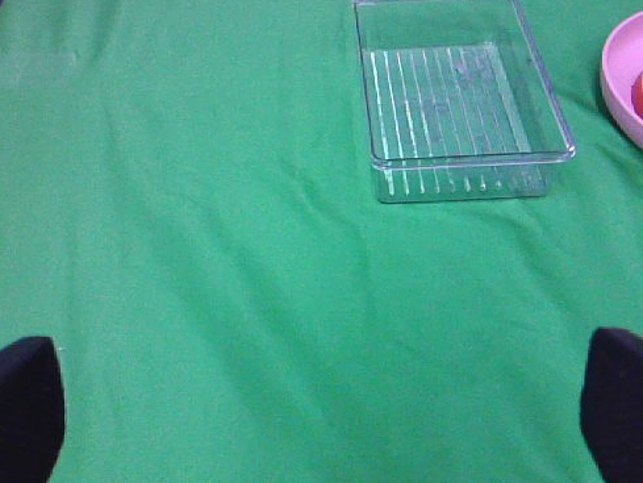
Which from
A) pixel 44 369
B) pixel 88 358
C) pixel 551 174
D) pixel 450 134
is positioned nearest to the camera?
pixel 44 369

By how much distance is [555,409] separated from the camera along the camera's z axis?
36.9 cm

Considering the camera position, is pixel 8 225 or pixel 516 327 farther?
pixel 8 225

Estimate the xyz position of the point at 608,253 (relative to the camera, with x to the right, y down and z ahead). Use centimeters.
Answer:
(18.8, 0.7, 43.0)

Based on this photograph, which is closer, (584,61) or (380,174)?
(380,174)

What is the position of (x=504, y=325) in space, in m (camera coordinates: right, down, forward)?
(0.111, 0.051, 0.400)

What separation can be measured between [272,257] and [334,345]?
7.6 centimetres

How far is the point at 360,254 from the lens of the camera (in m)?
0.433

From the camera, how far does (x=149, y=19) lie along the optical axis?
592mm

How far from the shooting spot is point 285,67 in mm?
548

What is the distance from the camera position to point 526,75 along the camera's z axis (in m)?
0.496

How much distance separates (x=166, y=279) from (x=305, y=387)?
0.389ft

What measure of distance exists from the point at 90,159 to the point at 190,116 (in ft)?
0.274

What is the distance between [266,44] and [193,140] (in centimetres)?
12.8

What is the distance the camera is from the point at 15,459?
105 mm

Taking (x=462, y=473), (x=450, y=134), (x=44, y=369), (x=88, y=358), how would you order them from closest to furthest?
1. (x=44, y=369)
2. (x=462, y=473)
3. (x=88, y=358)
4. (x=450, y=134)

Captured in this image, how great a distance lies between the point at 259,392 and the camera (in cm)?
37.9

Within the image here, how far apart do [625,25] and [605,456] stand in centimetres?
50.2

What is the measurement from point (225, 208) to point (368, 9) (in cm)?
21.6

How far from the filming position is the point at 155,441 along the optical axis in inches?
14.35

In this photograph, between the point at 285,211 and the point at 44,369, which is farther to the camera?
the point at 285,211

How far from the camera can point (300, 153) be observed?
489 mm

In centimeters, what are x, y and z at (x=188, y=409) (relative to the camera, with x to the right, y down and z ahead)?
(-7.5, 9.5, 37.4)
